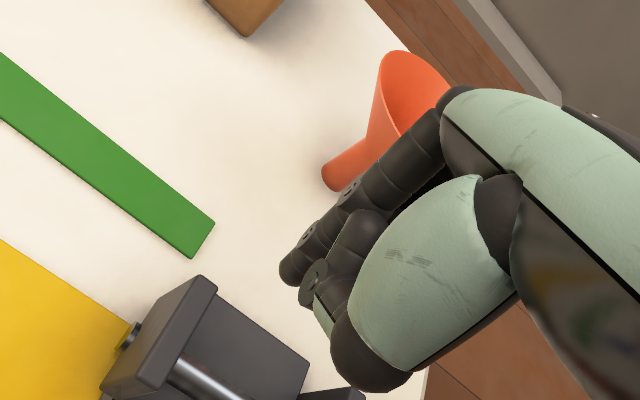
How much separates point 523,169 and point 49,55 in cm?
26.7

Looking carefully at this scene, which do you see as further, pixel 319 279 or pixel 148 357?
pixel 148 357

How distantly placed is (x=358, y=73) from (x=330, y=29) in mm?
51

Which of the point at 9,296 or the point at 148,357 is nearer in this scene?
the point at 148,357

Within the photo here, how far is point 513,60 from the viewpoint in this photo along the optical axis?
1.580m

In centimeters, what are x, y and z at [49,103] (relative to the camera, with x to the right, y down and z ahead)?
(-14.2, -5.1, 24.0)

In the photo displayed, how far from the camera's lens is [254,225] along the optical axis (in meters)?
0.299

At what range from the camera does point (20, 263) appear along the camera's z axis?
0.204 m

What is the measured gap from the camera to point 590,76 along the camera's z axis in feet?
5.670

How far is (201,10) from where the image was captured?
1.132 ft

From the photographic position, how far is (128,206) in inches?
9.69

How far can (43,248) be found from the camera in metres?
0.215

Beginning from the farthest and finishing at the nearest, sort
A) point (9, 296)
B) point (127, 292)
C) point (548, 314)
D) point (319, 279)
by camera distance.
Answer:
1. point (127, 292)
2. point (9, 296)
3. point (319, 279)
4. point (548, 314)

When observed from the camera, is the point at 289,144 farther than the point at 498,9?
No

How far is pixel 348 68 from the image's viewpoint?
44.6 centimetres

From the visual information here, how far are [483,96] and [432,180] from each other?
4.0 cm

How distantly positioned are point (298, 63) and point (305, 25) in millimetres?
54

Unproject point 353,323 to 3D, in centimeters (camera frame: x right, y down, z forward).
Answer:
(0.7, 2.4, 9.0)

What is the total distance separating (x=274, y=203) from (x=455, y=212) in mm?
247

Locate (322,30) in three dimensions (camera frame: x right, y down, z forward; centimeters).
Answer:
(0.2, -16.4, 44.2)

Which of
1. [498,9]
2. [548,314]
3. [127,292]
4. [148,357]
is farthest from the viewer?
[498,9]

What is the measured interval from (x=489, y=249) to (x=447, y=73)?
630 mm

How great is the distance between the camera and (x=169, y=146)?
0.921ft
